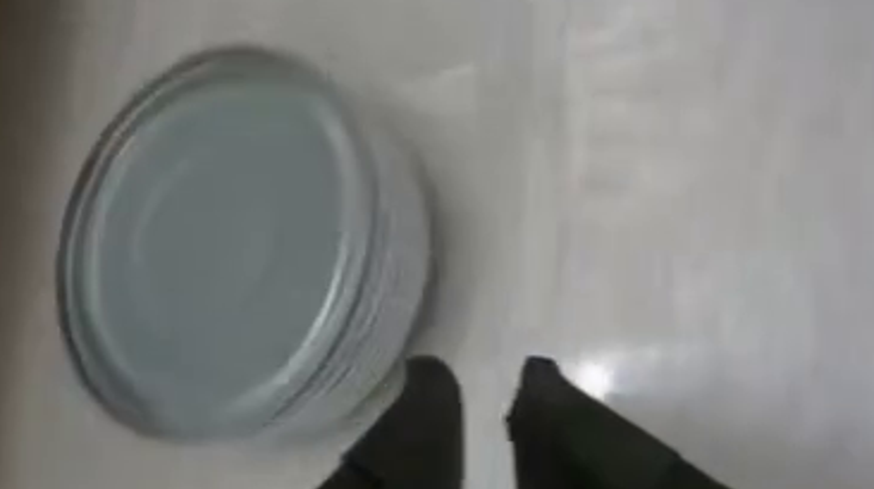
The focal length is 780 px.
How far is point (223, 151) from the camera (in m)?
0.176
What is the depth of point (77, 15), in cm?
26.0
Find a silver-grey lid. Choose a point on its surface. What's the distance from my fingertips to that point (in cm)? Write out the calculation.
Where the fingertips would meet: pixel (482, 403), depth ≈ 11.0 cm
Silver-grey lid: pixel (220, 203), depth ≈ 17.4 cm
Forward = object depth - fingertip depth = 17.4 - 11.0 = 6.4 cm
Right of the fingertips ≈ -5.3 cm
Down from the fingertips ≈ -3.3 cm
Total distance = √(forward² + right² + down²) = √(6.4² + (-5.3)² + (-3.3)²) = 8.9 cm
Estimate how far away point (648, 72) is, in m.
0.169
